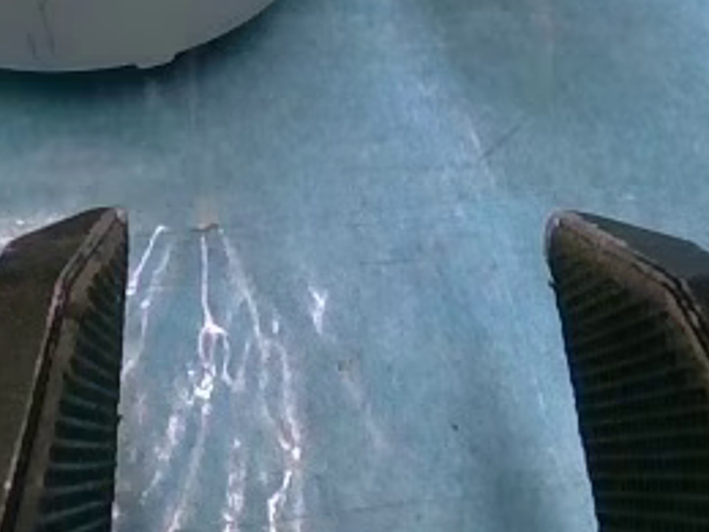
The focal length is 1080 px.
Tell me the distance from the camera to the surface at 604,356. Measure in cm. Roughly is fine. Use a full sentence.
Answer:
Seen from the camera, the surface at 604,356 lies at a depth of 10 centimetres.
What's the distance from my viewpoint to the surface at 80,301 (cm)? Roughly is fine. Use a full sentence.
Answer:
In camera coordinates, the surface at 80,301 has a depth of 8 centimetres.
How far is the surface at 350,424 from me, looking through this camera (cm)? Roughly is fine. Use a full sentence.
Answer:
Looking through the camera, the surface at 350,424 is about 14 centimetres away.
